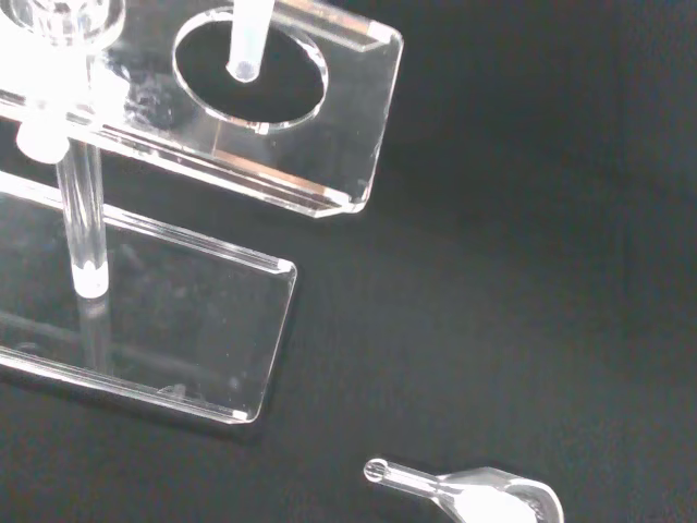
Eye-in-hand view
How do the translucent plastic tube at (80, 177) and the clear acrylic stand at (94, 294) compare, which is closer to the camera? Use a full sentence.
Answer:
When the translucent plastic tube at (80, 177) and the clear acrylic stand at (94, 294) are compared by distance to the camera, the closer is the translucent plastic tube.
